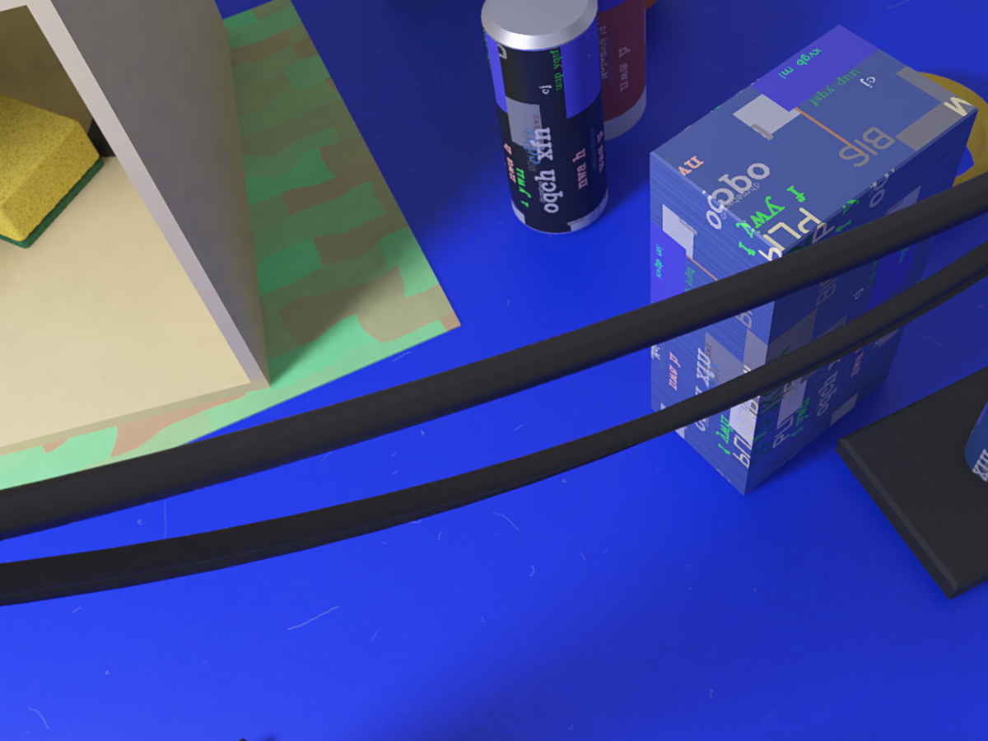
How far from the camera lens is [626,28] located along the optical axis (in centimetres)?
55.4

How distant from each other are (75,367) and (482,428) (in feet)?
0.723

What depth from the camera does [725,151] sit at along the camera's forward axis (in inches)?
14.31

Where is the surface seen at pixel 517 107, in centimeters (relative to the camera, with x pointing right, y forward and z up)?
(1.1, 50.3, 12.4)

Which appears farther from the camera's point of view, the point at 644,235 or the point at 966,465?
the point at 644,235

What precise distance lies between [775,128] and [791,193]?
0.030 metres

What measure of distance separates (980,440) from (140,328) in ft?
1.359

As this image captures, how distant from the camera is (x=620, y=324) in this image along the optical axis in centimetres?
24.9

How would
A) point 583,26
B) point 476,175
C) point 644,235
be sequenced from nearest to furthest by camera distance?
point 583,26, point 644,235, point 476,175

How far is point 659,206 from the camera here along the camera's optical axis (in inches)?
15.18

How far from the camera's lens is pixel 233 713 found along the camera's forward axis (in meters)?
0.457

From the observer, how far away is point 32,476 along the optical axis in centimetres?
53.5

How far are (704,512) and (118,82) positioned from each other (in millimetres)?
304

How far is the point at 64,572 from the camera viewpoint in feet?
0.739

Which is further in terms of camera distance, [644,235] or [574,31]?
[644,235]

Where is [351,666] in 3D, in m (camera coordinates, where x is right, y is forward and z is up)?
(-0.062, 0.462, -0.129)

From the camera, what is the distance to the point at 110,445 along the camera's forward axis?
1.769 ft

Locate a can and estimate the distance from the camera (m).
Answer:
[549, 109], 0.498 m
